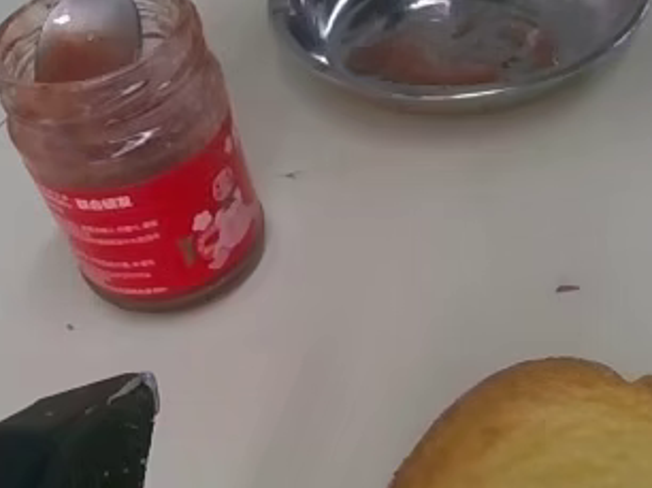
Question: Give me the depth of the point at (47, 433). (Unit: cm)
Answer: ~7.6 centimetres.

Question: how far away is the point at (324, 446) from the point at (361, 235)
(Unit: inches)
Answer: ~3.0 inches.

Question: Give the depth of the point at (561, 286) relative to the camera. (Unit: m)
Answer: ~0.234 metres.

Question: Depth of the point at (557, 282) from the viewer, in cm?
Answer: ~23.5 centimetres.

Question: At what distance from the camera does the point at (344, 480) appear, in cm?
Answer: ~20.0 centimetres.

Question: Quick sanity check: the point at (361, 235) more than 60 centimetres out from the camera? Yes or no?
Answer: No.

